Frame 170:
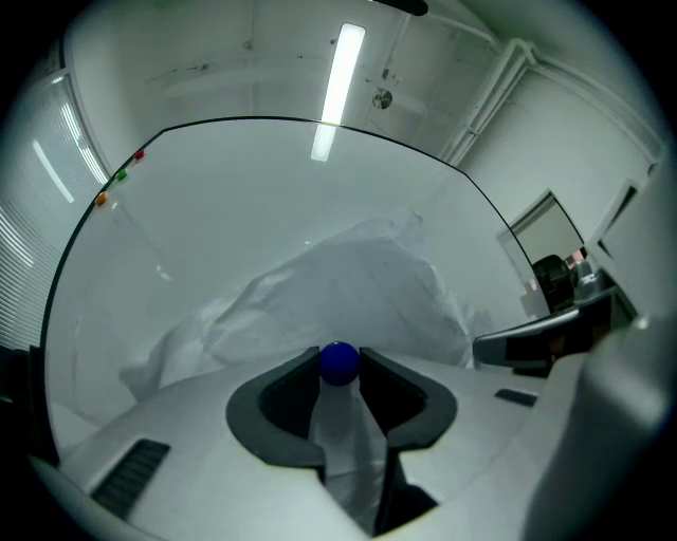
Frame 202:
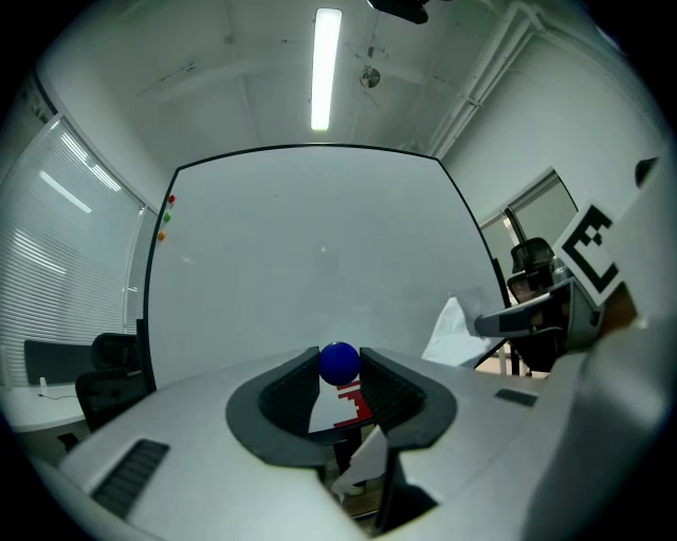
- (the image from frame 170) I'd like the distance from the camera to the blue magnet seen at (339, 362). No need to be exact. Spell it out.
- ten centimetres
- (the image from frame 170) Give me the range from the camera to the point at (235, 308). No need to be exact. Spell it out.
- ten centimetres
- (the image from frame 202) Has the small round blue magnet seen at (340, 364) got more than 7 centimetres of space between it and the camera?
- yes
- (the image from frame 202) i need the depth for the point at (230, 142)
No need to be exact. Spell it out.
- one hundred sixty-eight centimetres
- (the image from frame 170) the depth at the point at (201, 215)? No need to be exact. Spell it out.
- thirteen centimetres
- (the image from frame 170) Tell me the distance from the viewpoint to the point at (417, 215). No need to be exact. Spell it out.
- twenty-three centimetres
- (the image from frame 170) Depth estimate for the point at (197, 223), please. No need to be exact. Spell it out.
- thirteen centimetres
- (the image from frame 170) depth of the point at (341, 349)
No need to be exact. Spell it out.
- ten centimetres
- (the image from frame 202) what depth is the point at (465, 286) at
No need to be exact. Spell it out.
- forty-four centimetres
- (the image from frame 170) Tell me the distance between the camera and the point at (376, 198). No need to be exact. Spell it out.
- twenty-two centimetres
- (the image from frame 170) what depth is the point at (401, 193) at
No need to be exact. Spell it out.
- twenty-five centimetres
